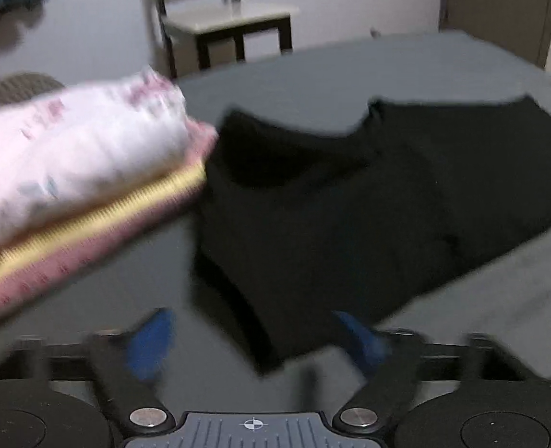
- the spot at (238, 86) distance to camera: 17.0 inches
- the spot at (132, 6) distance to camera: 46.8 inches
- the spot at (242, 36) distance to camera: 42.4 inches
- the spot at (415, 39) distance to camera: 24.5 inches
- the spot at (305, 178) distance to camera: 9.7 inches
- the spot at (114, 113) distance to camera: 8.9 inches
